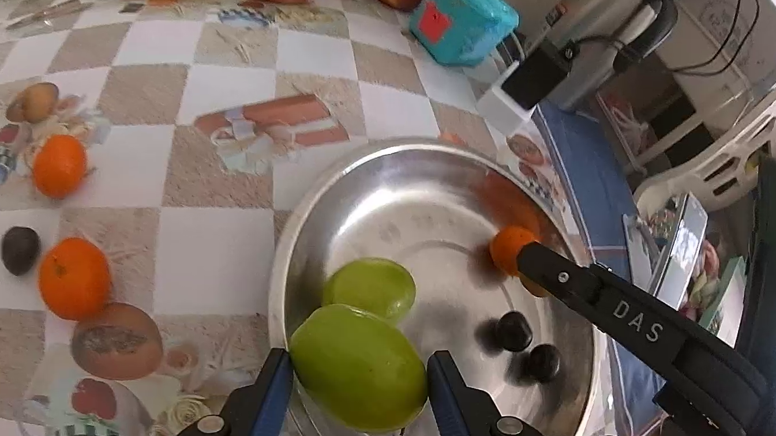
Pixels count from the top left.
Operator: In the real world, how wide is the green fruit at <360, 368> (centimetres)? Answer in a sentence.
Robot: The green fruit at <360, 368> measures 4.9 centimetres across.
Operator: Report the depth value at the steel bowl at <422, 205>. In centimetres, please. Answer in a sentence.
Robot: In camera coordinates, the steel bowl at <422, 205> has a depth of 23.6 centimetres.
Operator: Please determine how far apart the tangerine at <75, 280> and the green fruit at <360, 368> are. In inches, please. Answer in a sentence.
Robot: Going straight from the tangerine at <75, 280> to the green fruit at <360, 368> covers 5.1 inches.
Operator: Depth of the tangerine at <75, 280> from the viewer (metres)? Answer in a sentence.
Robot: The range from the camera to the tangerine at <75, 280> is 0.121 metres.
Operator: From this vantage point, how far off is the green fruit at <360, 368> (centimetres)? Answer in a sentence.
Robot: The green fruit at <360, 368> is at a depth of 10.4 centimetres.
